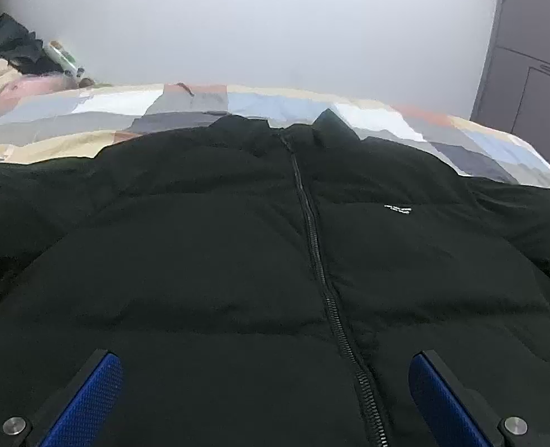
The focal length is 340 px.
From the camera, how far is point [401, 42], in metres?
The depth is 1.59 m.
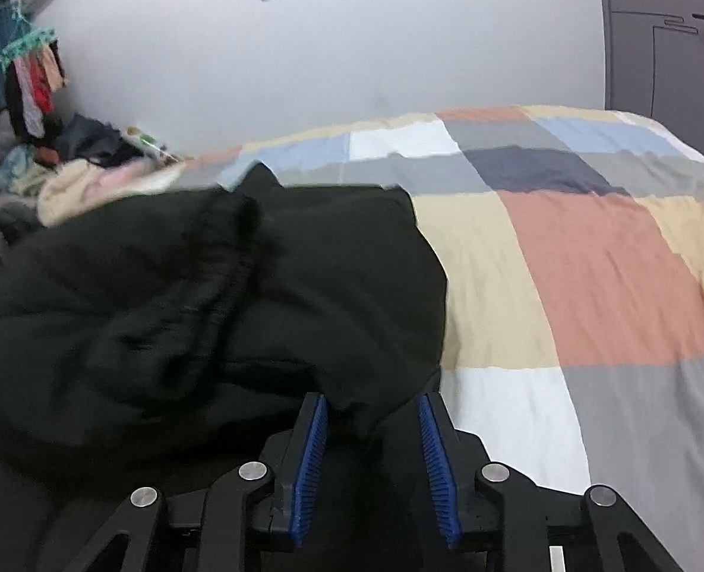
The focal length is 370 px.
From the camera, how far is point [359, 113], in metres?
The depth is 1.57 m.
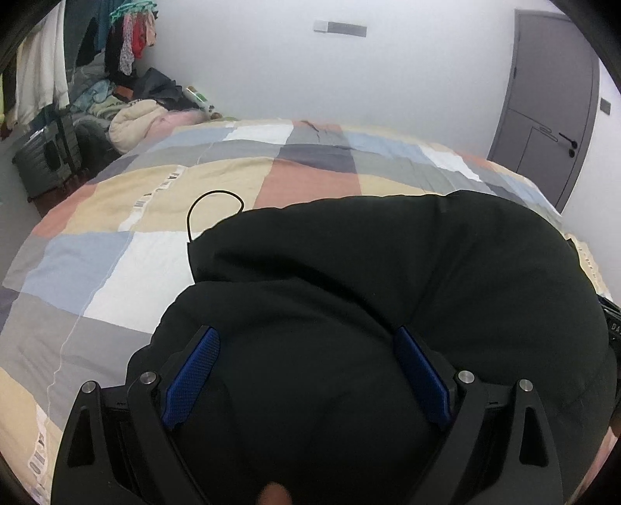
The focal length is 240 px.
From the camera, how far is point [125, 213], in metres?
The depth is 0.32 m.
